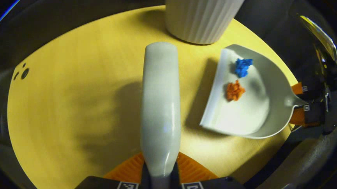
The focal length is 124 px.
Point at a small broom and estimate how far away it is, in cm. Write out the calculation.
Pixel: (161, 100)
Edge pixels: (140, 137), (180, 137)
Apparent size = 180 - 140 = 40 px
True size ≈ 3.3 cm
Distance = focal length × true size / apparent size = 124 × 3.3 / 40 = 10.2 cm
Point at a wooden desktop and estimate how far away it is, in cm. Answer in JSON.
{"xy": [77, 108], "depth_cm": 21.3}
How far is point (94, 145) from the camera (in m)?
0.189
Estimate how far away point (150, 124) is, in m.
0.095
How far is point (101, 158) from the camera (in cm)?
18.0
